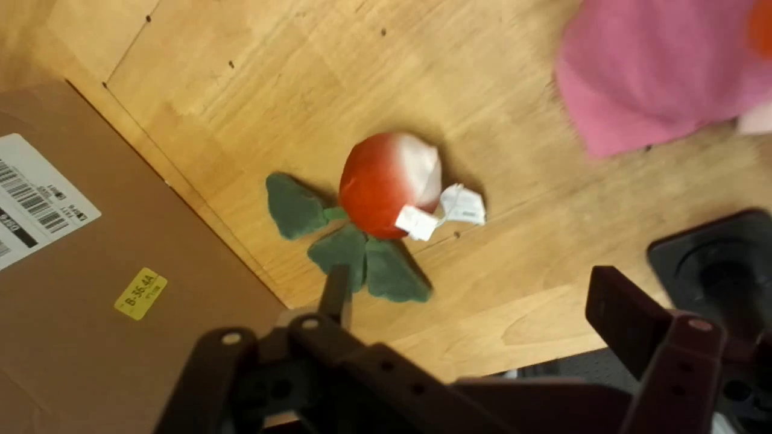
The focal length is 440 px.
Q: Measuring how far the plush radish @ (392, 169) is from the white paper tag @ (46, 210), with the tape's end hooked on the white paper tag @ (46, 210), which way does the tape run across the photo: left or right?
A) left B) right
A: B)
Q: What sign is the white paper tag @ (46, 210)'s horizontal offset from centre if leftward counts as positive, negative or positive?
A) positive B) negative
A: A)
